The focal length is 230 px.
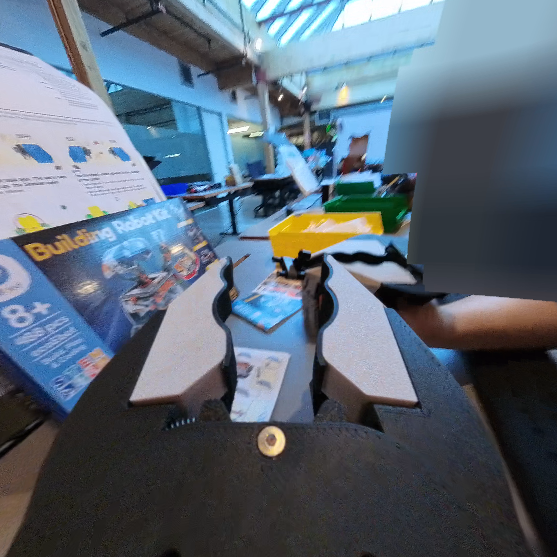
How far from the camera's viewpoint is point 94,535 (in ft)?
0.128

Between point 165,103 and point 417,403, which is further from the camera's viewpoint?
point 165,103

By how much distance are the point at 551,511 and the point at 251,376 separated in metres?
0.287

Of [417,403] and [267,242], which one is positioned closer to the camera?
[417,403]

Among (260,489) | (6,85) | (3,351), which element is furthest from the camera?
(6,85)

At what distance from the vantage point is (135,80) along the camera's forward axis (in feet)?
13.733

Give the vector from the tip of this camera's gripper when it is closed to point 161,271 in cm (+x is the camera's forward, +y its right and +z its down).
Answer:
(19.8, -17.5, 0.4)

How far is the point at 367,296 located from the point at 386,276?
0.120m

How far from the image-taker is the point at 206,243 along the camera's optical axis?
458mm

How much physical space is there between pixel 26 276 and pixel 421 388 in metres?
0.324

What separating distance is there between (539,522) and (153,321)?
30.5cm

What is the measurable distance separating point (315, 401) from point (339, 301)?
0.234m

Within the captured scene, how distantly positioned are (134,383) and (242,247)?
32.47 inches

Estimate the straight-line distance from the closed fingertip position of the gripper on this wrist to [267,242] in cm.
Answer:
74.5

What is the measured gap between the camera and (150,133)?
15.171 ft

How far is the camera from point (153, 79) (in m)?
4.517

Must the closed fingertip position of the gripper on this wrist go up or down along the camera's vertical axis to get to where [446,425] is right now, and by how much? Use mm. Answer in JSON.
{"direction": "down", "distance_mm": 50}

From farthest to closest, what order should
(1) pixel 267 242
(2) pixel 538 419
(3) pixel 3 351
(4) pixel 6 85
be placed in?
(1) pixel 267 242 → (4) pixel 6 85 → (2) pixel 538 419 → (3) pixel 3 351

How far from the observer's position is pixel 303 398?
29.3 cm

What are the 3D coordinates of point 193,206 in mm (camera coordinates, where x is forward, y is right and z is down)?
(2262, -821, -698)

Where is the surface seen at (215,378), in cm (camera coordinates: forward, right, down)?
(6.9, -1.9, 3.0)

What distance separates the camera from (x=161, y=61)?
465.5 cm

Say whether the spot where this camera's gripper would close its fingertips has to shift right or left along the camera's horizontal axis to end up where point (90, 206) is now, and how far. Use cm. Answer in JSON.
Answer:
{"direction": "left", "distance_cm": 29.5}

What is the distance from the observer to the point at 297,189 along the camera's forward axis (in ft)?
16.238

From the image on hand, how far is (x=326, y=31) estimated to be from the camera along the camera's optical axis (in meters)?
4.871

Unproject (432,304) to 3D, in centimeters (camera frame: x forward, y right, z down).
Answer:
(25.5, 16.7, 2.9)

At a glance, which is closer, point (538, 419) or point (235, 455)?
point (235, 455)
